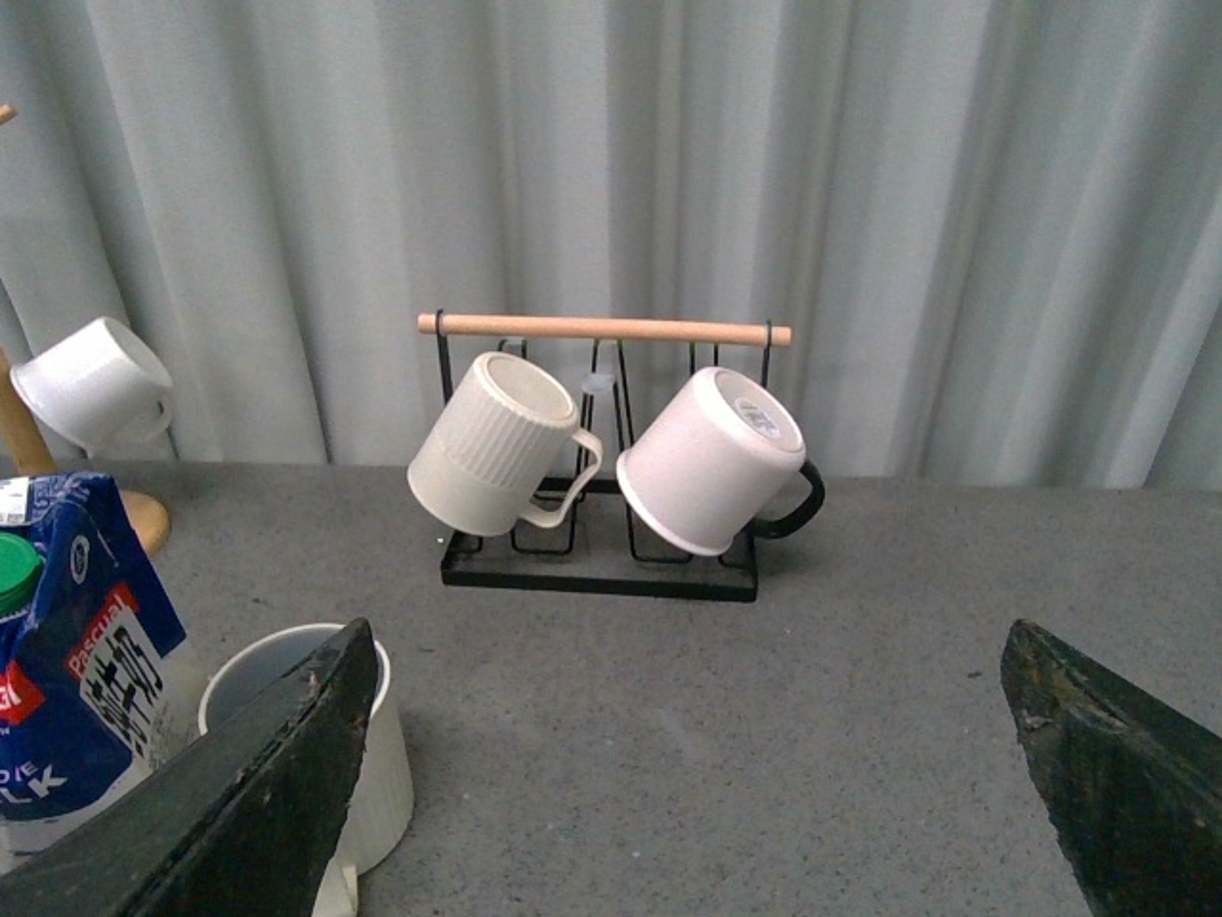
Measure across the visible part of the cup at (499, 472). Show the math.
Real size ≈ 11.6 cm
Endpoints: (462, 531), (557, 381)
Apparent size = √((557 − 462)² + (531 − 381)²) = 178 px
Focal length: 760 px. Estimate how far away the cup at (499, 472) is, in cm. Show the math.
Distance = focal length × real size / apparent size = 760 × 11.6 / 178 = 49.5 cm
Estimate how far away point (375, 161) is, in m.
0.560
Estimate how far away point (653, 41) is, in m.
0.544
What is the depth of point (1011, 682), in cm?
9.8
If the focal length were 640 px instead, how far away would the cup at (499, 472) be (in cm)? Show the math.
Distance = focal length × real size / apparent size = 640 × 11.6 / 178 = 41.7 cm
